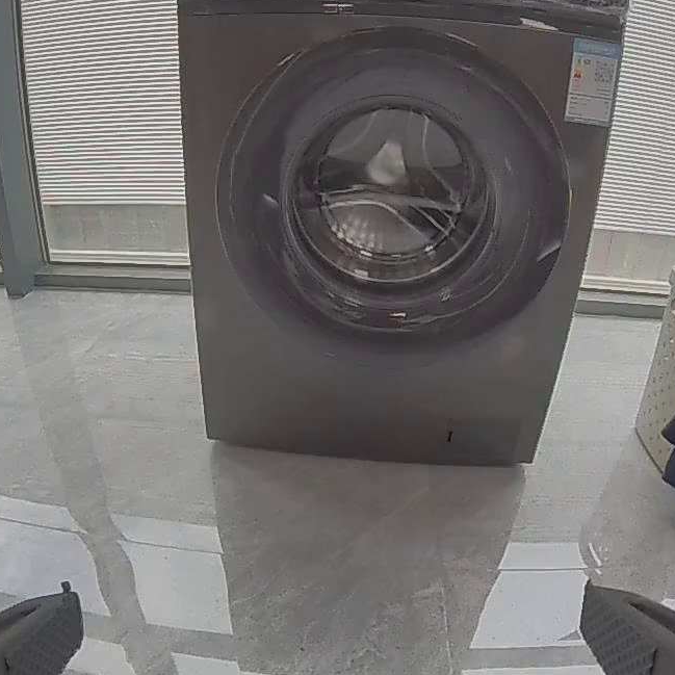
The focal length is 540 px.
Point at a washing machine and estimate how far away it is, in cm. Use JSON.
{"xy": [399, 96], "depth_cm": 66.7}
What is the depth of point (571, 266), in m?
0.741
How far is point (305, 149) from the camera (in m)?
0.716
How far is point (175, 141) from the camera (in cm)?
146.2
